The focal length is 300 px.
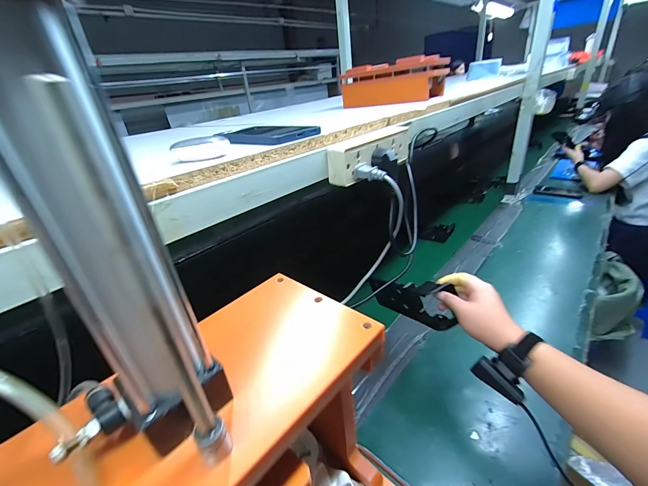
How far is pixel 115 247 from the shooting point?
12.9 centimetres

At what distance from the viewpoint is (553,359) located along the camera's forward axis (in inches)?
15.02

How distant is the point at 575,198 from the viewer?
1.343 m

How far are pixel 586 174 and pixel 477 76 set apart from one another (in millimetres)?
670

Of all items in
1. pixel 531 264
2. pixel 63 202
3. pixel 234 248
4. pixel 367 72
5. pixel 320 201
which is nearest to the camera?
pixel 63 202

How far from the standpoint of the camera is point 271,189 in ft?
1.152

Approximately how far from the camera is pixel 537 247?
102.2cm

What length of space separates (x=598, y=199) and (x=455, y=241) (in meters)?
0.739

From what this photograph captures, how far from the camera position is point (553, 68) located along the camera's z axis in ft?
6.560

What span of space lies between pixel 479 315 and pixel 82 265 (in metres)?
0.469

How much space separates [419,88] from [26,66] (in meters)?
0.755

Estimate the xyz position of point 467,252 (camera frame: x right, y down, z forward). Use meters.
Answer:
(0.460, 0.031, 0.975)

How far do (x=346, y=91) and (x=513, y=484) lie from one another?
2.850 ft

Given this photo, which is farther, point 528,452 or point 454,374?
point 454,374

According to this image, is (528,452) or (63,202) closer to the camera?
(63,202)

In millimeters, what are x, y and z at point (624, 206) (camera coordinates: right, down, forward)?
(1376, -167, 1392)

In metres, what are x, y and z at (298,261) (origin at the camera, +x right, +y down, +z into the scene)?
(-0.129, 0.091, 1.511)

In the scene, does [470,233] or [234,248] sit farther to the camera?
[234,248]

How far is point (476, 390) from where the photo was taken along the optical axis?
550 millimetres

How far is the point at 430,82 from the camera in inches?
27.36

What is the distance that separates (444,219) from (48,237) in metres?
1.206

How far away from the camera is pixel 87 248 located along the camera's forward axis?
0.119 metres

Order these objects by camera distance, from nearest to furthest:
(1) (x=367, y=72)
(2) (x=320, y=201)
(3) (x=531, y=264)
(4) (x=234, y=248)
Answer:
(1) (x=367, y=72) → (3) (x=531, y=264) → (4) (x=234, y=248) → (2) (x=320, y=201)
